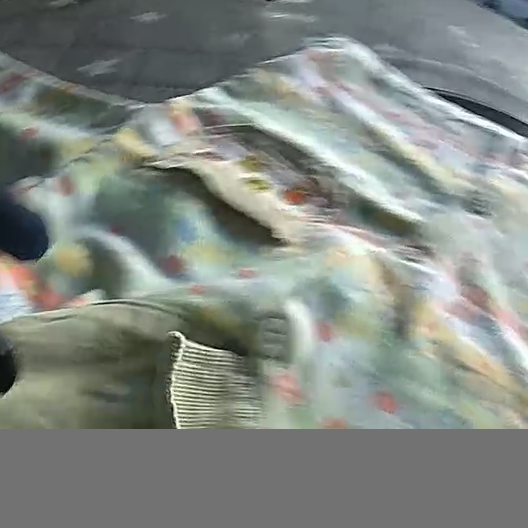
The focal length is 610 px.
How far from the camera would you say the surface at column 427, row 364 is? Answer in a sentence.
The surface at column 427, row 364 sits 22.0 centimetres from the camera.
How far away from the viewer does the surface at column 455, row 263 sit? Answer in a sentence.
Looking through the camera, the surface at column 455, row 263 is about 27.2 centimetres away.
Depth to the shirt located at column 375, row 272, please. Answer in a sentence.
The photo places the shirt located at column 375, row 272 at a depth of 25.2 centimetres.
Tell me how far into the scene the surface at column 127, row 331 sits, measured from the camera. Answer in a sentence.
Relative to the camera, the surface at column 127, row 331 sits at a depth of 18.5 centimetres.
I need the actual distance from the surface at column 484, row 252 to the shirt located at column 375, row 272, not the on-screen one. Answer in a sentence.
The Euclidean distance from the surface at column 484, row 252 to the shirt located at column 375, row 272 measures 7.1 centimetres.
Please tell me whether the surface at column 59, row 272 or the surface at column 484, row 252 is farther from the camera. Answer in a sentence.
From the camera's viewpoint, the farther of the surface at column 59, row 272 and the surface at column 484, row 252 is the surface at column 484, row 252.
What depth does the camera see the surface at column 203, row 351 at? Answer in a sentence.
From the lens, the surface at column 203, row 351 is about 18.7 centimetres away.
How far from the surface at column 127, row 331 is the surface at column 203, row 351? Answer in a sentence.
The actual distance between the surface at column 203, row 351 and the surface at column 127, row 331 is close to 2.5 centimetres.
